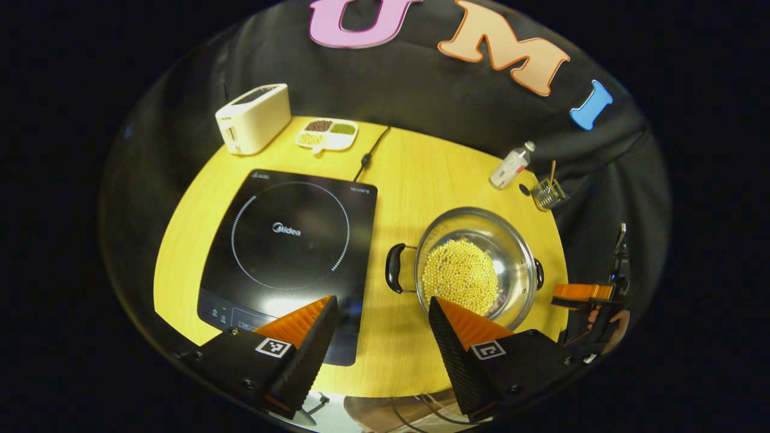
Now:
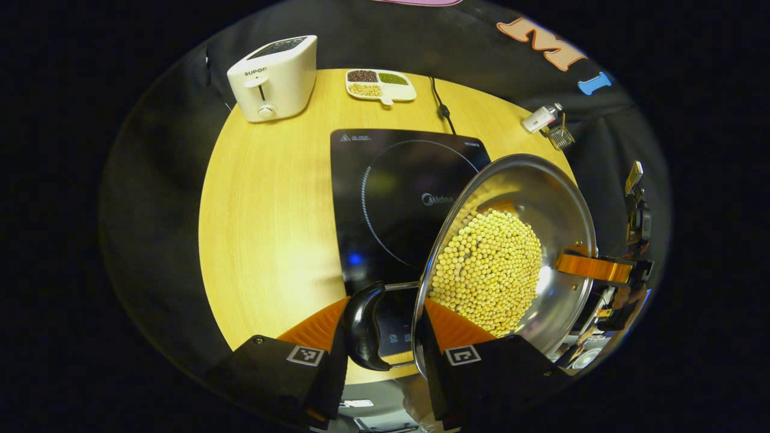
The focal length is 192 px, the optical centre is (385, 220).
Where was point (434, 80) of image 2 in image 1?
[390, 131]
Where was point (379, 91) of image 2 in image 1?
[320, 140]
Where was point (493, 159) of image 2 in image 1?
[408, 209]
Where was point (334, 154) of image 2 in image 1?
[243, 185]
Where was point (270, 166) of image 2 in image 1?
[222, 185]
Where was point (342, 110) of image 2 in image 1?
[285, 154]
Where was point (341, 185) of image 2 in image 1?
[234, 204]
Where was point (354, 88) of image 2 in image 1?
[303, 136]
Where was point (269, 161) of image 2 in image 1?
[223, 182]
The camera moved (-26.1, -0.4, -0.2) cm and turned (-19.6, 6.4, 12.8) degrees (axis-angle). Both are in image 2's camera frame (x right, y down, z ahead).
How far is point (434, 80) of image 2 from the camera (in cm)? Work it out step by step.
Same point in image 1: (390, 131)
Lens distortion: too large to triangulate
Depth: about 39.7 cm
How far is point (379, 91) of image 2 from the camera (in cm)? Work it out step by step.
Same point in image 1: (320, 140)
Lens distortion: too large to triangulate
Depth: about 32.5 cm
